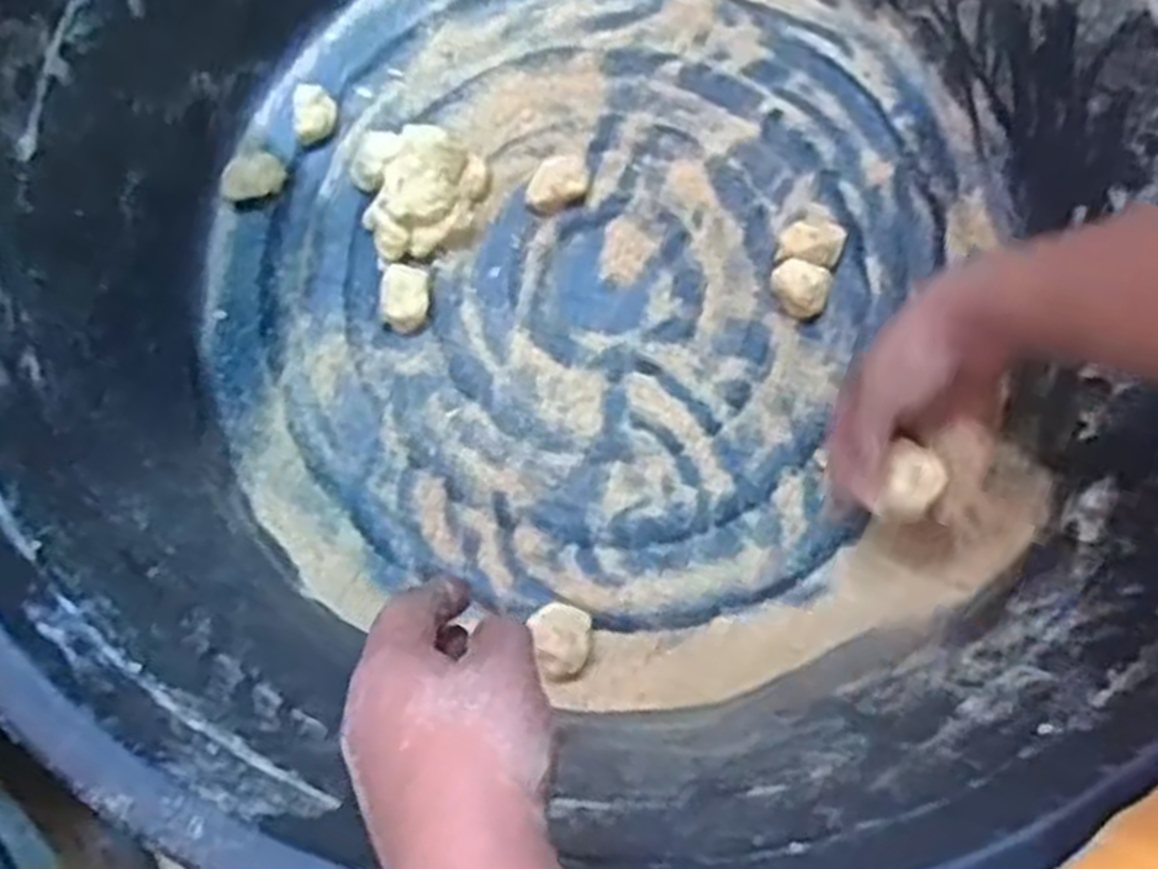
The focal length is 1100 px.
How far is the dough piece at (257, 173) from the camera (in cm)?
71.5
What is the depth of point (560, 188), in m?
0.71
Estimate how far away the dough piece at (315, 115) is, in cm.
72.1
